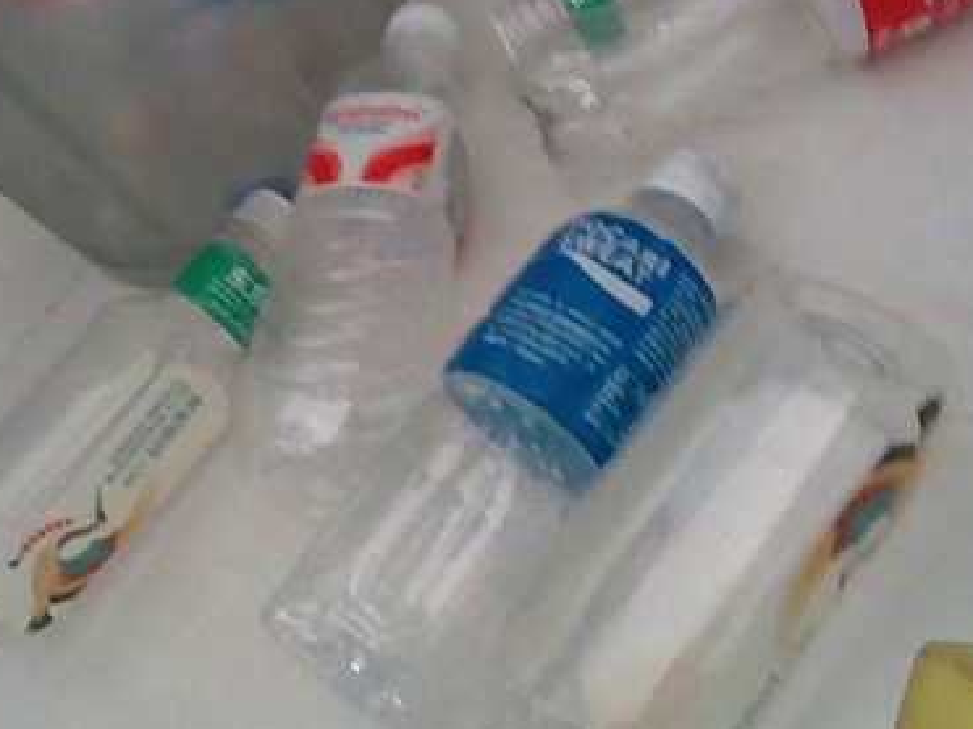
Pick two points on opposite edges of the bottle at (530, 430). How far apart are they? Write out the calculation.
Real size ~ 20.5 cm
Edge pixels: (337, 691), (722, 171)
Size in the image = sqrt((722 - 337)**2 + (691 - 171)**2) = 647 px
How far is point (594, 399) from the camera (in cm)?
29.8
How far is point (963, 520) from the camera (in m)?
0.280
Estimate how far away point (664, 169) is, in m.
0.346
